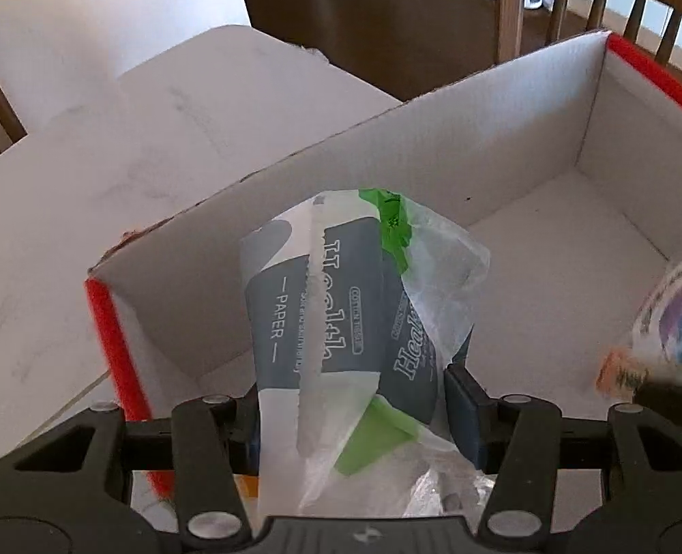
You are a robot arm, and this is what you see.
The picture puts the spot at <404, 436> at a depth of 0.111 metres.
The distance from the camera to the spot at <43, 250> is 0.336 metres.
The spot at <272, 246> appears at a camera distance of 0.147 metres.
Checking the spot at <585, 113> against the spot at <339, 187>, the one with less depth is the spot at <339, 187>.
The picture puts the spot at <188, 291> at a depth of 0.212 metres.
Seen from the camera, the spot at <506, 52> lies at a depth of 0.673 metres.
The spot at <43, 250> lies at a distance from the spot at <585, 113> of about 0.381 metres.
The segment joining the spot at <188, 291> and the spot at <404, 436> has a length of 0.132 metres.
